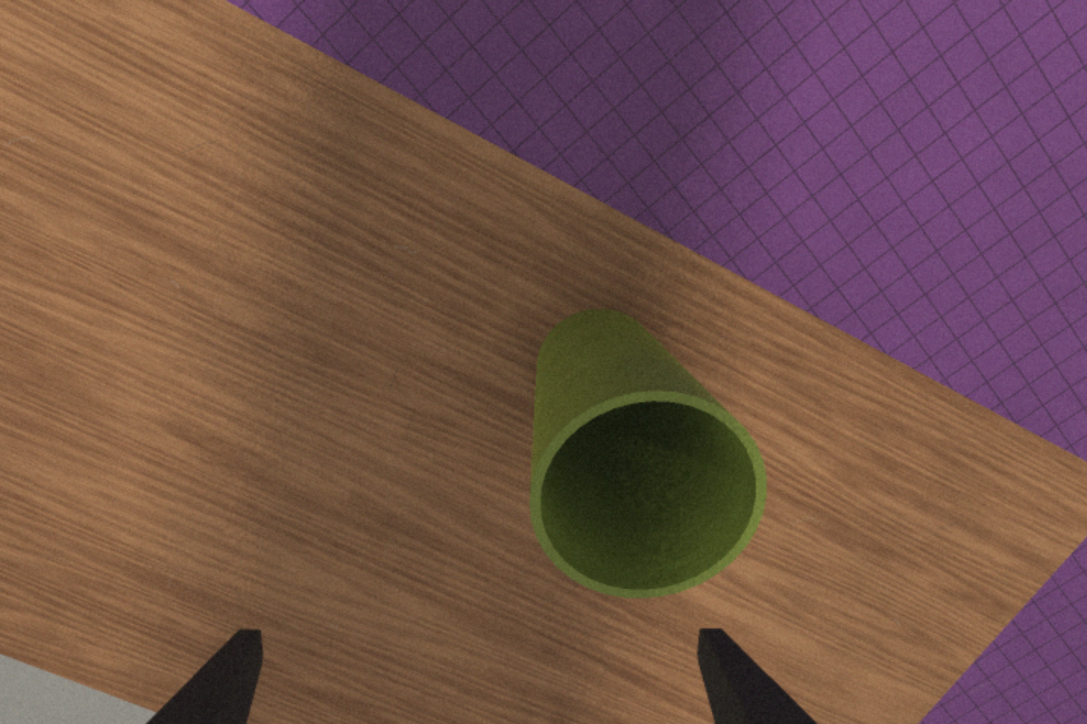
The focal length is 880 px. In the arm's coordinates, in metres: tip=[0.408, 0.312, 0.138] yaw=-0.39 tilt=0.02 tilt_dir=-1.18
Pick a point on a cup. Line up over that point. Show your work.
Cup: at (635, 463)
Spot straight below the gripper: (470, 295)
Error right in the picture ≈ 0.058 m
Error up in the picture ≈ -0.051 m
Picture right, in the arm's axes = (cos(yaw), sin(yaw)) = (cos(-0.39), sin(-0.39)) = (0.925, -0.380)
Picture up, in the arm's axes = (-sin(yaw), cos(yaw)) = (0.380, 0.925)
Move = error right × picture right + error up × picture up = 0.058 × (0.925, -0.380) + (-0.051) × (0.380, 0.925) = (0.034, -0.069) m
Target = tip + move = (0.408, 0.312) + (0.034, -0.069) = (0.442, 0.243) m
Distance to move = √(0.034² + (-0.069)²) = 0.077 m
Lined up already (within 0.02 m)? 0.077 ≥ 0.02, so no
